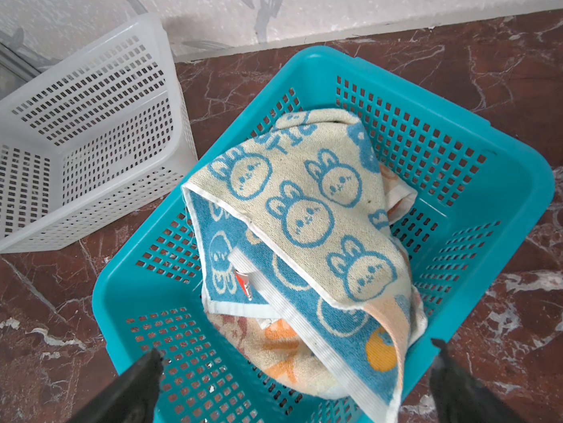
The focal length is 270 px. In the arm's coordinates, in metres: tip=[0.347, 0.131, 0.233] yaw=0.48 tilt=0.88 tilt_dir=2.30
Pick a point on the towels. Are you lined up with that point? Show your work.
Towels: pixel (312, 227)
Going straight down, the gripper lands at: (341, 342)
Offset right in the image ≈ -0.019 m
Offset up in the image ≈ 0.092 m
Image right, in the arm's axes = (cos(yaw), sin(yaw)) = (cos(0.48), sin(0.48)) = (0.887, 0.462)
Image up, in the arm's axes = (-sin(yaw), cos(yaw)) = (-0.462, 0.887)
Move = offset right × image right + offset up × image up = -0.019 × (0.887, 0.462) + 0.092 × (-0.462, 0.887) = (-0.059, 0.073) m
New position = tip + move = (0.347, 0.131) + (-0.059, 0.073) = (0.288, 0.204) m
Length of the move = √((-0.059)² + 0.073²) = 0.094 m
Lined up (within 0.02 m)? 0.094 ≥ 0.02, so no
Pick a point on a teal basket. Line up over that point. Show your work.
Teal basket: pixel (499, 202)
Going straight down, the gripper lands at: (341, 342)
Offset right in the image ≈ 0.141 m
Offset up in the image ≈ 0.101 m
Image right, in the arm's axes = (cos(yaw), sin(yaw)) = (cos(0.48), sin(0.48)) = (0.887, 0.462)
Image up, in the arm's axes = (-sin(yaw), cos(yaw)) = (-0.462, 0.887)
Move = offset right × image right + offset up × image up = 0.141 × (0.887, 0.462) + 0.101 × (-0.462, 0.887) = (0.078, 0.155) m
New position = tip + move = (0.347, 0.131) + (0.078, 0.155) = (0.425, 0.286) m
Length of the move = √(0.078² + 0.155²) = 0.174 m
Lined up before moving (within 0.02 m)? 0.174 ≥ 0.02, so no
